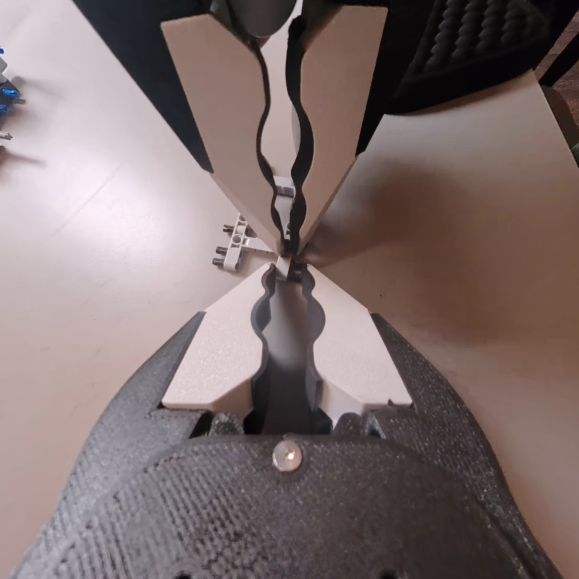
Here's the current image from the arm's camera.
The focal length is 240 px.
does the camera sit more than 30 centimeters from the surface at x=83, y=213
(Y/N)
N

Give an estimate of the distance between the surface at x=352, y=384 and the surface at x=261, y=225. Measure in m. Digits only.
0.08

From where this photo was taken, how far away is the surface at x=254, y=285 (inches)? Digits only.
4

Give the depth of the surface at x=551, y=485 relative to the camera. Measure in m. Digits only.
0.12

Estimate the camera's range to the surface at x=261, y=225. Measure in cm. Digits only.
12

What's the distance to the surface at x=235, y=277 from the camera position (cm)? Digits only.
16

